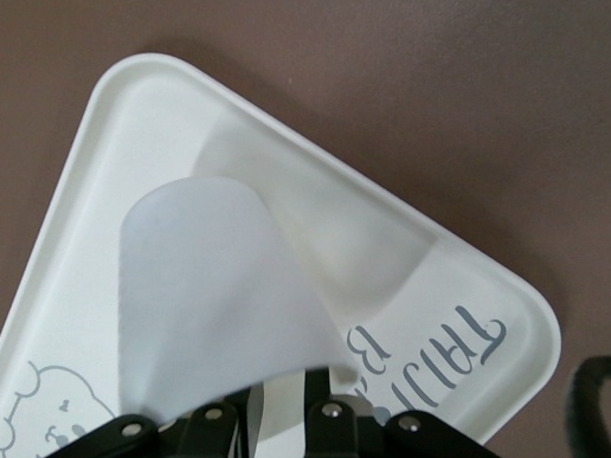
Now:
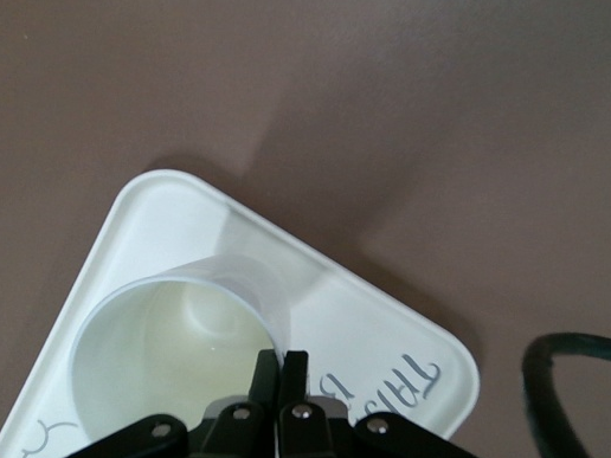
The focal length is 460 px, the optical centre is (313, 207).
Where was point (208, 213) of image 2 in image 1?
[208, 114]
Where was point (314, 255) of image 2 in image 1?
[342, 167]
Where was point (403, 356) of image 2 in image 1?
[457, 309]
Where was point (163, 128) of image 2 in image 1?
[153, 2]
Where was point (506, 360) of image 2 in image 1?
[599, 320]
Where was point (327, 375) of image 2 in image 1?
[356, 328]
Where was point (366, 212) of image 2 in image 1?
[414, 112]
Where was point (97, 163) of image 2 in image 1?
[76, 53]
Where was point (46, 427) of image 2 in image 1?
[37, 370]
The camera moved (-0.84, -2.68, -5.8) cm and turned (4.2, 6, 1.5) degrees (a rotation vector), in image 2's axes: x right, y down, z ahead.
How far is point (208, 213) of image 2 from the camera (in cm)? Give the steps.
Match in image 1: (208, 114)
Lens distortion: small
Without the rotation = (208, 114) rotated by (-4.2, -6, -1.5) degrees = (155, 150)
Parallax in y = 150 - 213 = -63 px
Pixels from centre = 150 - 207 = -57 px
Depth = (focal length * move down - pixels from centre * move ahead) / parallax = (460 * (-2.68) - (-57) * (-5.8)) / (-63) = (-1232.8 - 330.6) / (-63) = -1563.4 / (-63) = 24.8 cm
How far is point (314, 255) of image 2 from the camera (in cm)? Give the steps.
Match in image 1: (342, 167)
Lens distortion: small
Without the rotation = (342, 167) rotated by (-4.2, -6, -1.5) degrees = (293, 201)
Parallax in y = 201 - 255 = -54 px
Pixels from centre = 201 - 207 = -6 px
Depth = (focal length * move down - pixels from centre * move ahead) / parallax = (460 * (-2.68) - (-6) * (-5.8)) / (-54) = (-1232.8 - 34.8) / (-54) = -1267.6 / (-54) = 23.5 cm
